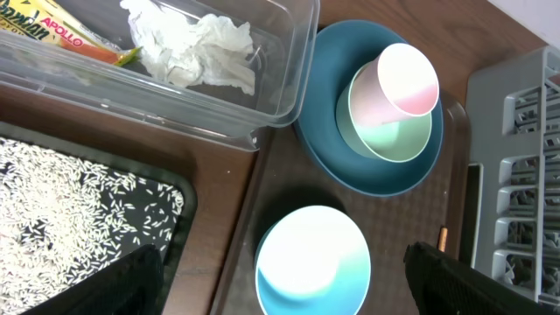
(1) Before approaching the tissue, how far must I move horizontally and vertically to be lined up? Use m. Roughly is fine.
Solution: Left: 0.08 m; up: 0.04 m
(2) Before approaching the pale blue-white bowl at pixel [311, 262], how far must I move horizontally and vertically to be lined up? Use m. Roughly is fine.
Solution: Right: 0.03 m; down: 0.17 m
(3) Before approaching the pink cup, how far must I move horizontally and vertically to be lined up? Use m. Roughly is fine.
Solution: Right: 0.12 m; up: 0.00 m
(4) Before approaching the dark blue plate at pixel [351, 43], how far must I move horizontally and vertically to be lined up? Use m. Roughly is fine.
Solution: Right: 0.08 m; up: 0.05 m
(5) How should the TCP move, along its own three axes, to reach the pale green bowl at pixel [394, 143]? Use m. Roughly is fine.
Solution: Right: 0.14 m; down: 0.06 m; forward: 0.25 m
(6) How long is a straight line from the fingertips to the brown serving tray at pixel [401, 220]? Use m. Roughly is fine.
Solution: 0.32 m
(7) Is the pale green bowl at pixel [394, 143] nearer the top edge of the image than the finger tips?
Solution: Yes
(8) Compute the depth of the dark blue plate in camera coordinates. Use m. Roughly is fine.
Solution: 0.34 m
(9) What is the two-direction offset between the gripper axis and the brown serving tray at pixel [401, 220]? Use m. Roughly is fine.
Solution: Right: 0.15 m; down: 0.16 m
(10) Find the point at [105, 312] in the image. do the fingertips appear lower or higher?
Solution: Higher
